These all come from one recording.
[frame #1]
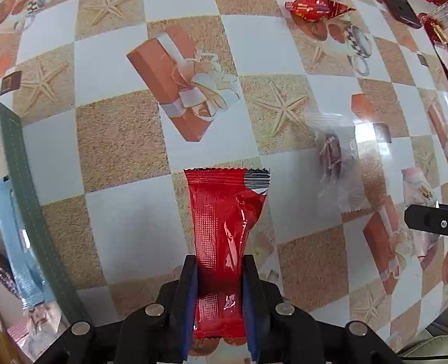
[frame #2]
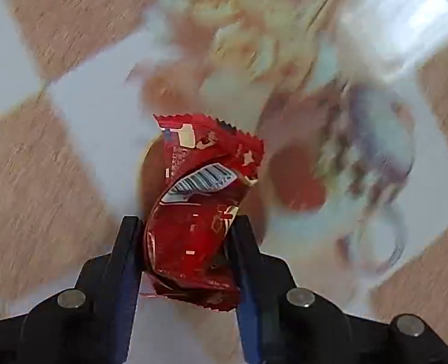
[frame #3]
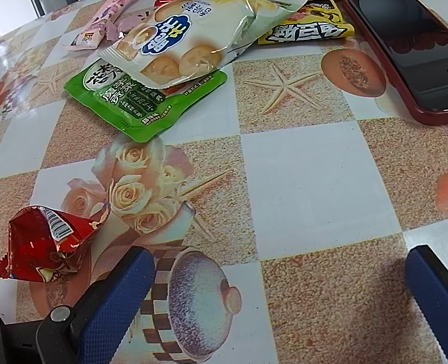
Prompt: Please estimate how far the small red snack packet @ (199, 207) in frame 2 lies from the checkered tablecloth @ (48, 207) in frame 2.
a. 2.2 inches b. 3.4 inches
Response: a.

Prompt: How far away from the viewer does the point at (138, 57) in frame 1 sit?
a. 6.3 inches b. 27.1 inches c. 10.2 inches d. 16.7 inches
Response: a.

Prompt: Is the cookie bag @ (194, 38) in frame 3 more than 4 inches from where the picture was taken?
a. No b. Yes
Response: b.

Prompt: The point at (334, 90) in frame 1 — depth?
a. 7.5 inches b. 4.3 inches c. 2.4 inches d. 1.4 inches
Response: a.

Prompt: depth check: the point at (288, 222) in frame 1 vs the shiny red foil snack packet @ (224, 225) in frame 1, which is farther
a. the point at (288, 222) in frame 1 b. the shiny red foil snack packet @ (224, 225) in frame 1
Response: a.

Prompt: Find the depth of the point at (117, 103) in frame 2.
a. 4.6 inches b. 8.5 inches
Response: a.

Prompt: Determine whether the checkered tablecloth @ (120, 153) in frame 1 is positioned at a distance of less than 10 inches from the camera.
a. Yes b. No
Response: a.

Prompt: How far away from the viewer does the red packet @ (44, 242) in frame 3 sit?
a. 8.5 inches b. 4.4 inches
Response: b.

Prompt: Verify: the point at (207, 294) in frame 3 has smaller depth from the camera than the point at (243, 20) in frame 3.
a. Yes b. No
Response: a.

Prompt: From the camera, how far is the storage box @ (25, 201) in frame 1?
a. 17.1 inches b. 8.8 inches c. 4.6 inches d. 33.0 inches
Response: c.

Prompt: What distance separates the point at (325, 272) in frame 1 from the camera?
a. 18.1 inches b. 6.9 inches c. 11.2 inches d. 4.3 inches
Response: b.

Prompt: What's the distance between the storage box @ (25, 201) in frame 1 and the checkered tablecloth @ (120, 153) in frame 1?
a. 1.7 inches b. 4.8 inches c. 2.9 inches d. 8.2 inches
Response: c.

